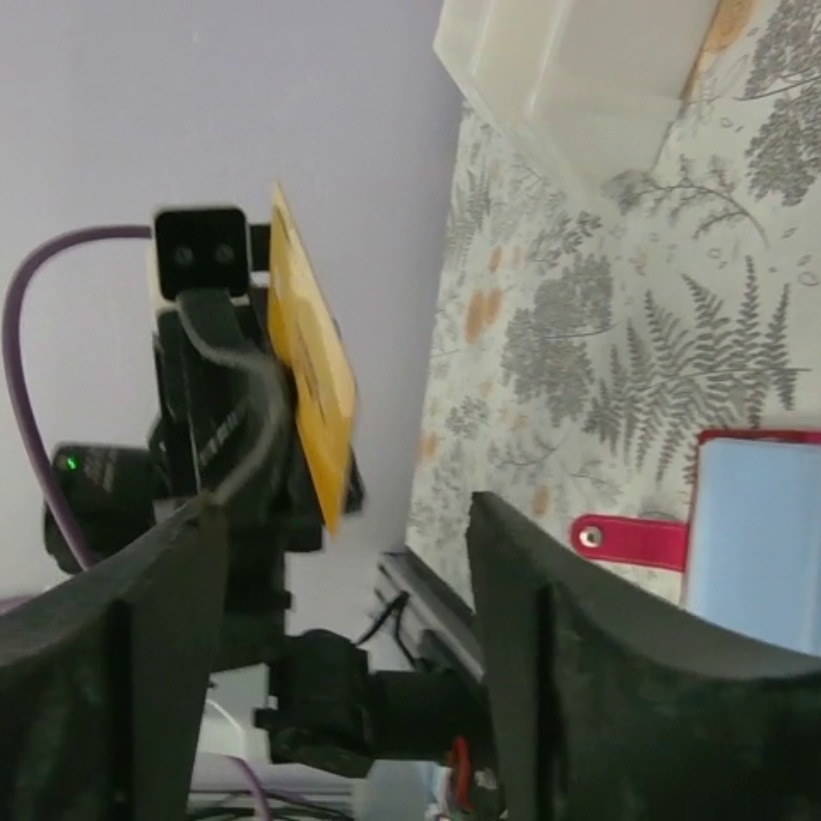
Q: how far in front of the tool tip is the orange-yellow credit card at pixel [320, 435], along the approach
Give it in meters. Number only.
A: 0.034
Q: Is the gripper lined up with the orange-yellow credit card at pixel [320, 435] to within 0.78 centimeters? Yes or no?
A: No.
